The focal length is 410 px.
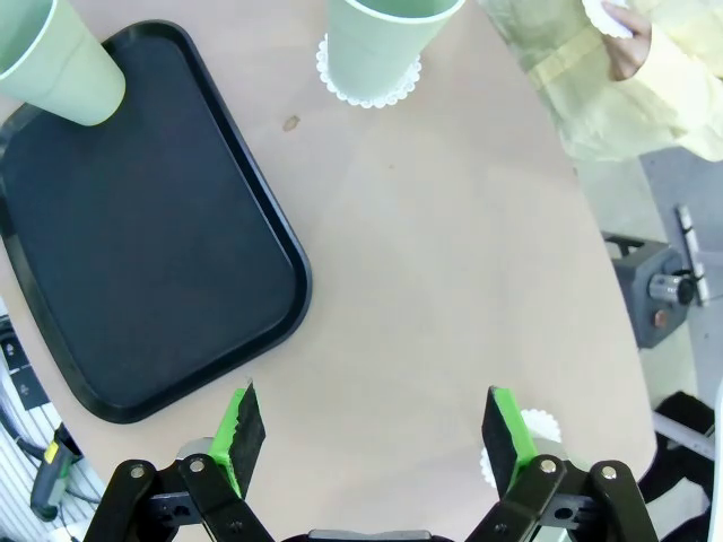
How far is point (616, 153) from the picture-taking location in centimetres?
52.1

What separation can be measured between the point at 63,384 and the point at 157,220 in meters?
0.197

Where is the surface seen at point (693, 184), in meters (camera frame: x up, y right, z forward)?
(0.411, 1.355, 1.264)

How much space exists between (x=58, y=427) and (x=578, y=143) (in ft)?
2.944

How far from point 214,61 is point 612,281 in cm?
46.7

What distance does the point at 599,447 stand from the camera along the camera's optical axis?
0.413m

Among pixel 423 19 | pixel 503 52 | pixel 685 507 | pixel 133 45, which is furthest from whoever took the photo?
pixel 685 507

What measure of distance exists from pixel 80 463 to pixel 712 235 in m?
2.087

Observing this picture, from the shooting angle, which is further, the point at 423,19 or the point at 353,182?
the point at 353,182

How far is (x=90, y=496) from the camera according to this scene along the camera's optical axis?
47.1cm

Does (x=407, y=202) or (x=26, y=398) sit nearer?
(x=407, y=202)

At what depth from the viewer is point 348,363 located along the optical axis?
0.362 metres

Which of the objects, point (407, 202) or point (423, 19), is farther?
point (407, 202)

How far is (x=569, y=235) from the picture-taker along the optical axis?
0.384m

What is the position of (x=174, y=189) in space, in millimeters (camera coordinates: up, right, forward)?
(83, -166, 326)

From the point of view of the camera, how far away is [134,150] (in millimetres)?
317

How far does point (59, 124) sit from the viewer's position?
302mm

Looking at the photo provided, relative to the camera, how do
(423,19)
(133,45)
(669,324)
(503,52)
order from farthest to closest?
(669,324) > (503,52) > (133,45) > (423,19)

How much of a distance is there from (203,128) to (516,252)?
31.2 cm

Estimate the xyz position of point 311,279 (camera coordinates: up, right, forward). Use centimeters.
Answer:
(0.4, -4.4, 33.7)

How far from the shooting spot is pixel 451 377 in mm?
377

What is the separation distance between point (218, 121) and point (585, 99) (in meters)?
0.464

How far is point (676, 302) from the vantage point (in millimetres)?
866
